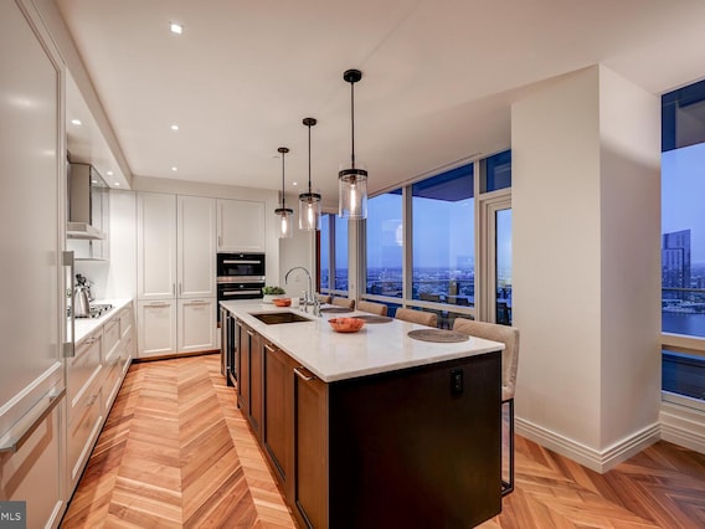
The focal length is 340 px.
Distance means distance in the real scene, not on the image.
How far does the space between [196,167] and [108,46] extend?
2.52 meters

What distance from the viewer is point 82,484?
2.04m

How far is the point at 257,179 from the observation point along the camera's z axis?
5069 mm

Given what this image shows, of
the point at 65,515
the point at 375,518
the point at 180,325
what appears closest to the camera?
the point at 375,518

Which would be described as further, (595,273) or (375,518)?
(595,273)

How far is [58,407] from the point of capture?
1588 mm

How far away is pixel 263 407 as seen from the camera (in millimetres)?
2247

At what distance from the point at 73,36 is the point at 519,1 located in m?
2.39

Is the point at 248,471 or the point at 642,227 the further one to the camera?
the point at 642,227

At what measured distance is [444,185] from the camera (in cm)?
480

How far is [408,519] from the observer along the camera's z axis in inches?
61.1

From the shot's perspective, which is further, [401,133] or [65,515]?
[401,133]

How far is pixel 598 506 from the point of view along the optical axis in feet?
6.48

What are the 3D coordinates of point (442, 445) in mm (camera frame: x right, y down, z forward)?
(427, 866, 1670)

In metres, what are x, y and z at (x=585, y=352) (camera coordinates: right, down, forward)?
(1.57, 0.59, 2.40)

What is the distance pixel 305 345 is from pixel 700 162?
3.24 metres

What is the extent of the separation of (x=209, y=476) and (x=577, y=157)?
10.7ft

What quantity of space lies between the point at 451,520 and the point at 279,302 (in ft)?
8.20

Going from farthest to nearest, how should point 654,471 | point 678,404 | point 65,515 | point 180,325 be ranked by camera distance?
point 180,325, point 678,404, point 654,471, point 65,515

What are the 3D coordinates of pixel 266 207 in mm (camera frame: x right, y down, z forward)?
(-1449, -941, 5666)

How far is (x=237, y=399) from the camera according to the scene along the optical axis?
3.23 metres

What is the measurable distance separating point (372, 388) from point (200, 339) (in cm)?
443

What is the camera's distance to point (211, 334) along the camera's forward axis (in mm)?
5222
